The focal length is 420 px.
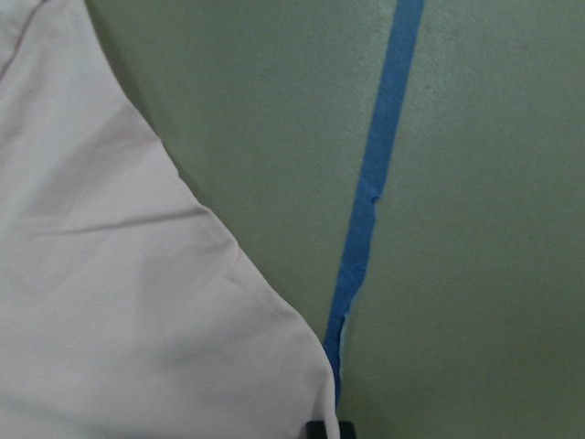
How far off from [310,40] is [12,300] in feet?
0.563

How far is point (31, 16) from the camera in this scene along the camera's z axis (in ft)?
0.637

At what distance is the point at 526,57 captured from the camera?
0.178 metres

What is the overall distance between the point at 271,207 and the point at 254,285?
0.112ft

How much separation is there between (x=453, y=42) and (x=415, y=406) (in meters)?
0.153

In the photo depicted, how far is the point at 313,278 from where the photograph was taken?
0.582 feet

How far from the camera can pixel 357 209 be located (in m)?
0.178

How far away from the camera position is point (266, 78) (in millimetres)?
185

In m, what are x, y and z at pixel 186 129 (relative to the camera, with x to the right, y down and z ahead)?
(-0.047, -0.039, 0.186)

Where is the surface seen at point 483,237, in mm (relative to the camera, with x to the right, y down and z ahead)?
(78, 8, 174)

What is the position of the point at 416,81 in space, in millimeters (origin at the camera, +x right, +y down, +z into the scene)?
(52, -58, 181)

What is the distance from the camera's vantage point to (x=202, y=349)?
0.574 feet

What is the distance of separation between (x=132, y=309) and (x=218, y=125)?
87mm

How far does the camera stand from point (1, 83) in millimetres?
192

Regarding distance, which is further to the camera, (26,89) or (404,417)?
(26,89)

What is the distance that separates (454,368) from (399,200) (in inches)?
2.81

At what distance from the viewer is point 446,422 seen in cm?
17.0

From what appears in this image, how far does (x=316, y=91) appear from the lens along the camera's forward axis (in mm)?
183

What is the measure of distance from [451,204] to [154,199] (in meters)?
0.126
